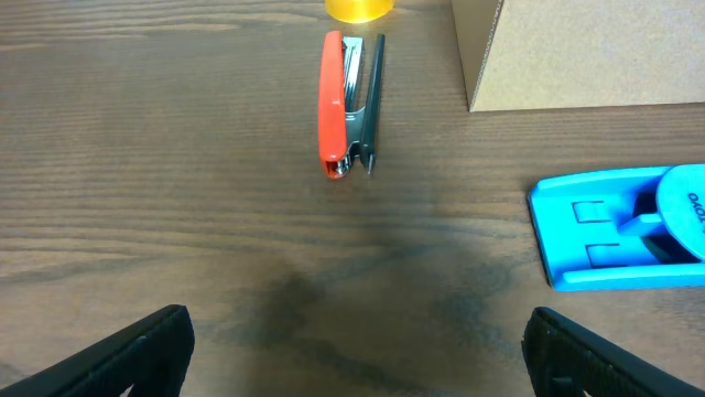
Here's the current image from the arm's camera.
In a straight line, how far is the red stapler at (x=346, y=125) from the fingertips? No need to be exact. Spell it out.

Thirteen centimetres

